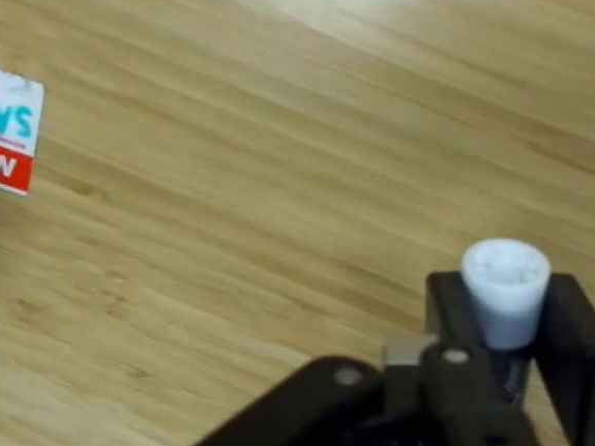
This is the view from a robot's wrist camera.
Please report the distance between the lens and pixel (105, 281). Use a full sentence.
Pixel (105, 281) sits 10.3 inches from the camera.
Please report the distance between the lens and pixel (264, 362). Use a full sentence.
Pixel (264, 362) sits 10.1 inches from the camera.
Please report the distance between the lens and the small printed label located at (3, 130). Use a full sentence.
The small printed label located at (3, 130) sits 9.9 inches from the camera.
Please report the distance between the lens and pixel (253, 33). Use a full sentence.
Pixel (253, 33) sits 8.9 inches from the camera.
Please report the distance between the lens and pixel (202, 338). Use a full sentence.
Pixel (202, 338) sits 10.2 inches from the camera.
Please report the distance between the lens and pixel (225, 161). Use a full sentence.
Pixel (225, 161) sits 9.4 inches from the camera.
